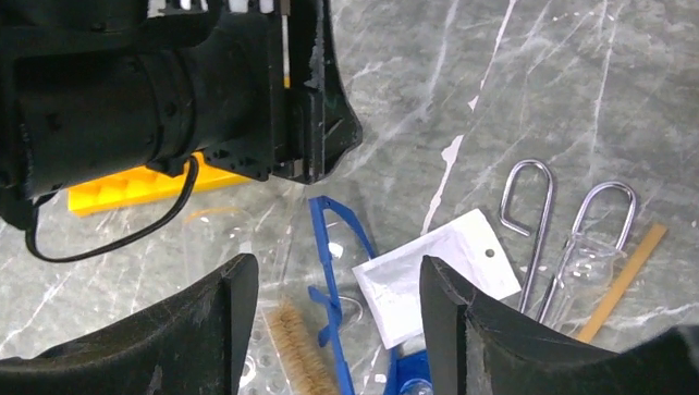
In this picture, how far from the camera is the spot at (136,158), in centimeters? 19.4 cm
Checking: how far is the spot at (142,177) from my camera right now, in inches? 16.1 in
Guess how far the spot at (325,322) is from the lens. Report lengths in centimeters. 34.3 cm
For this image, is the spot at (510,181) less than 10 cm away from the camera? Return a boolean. False
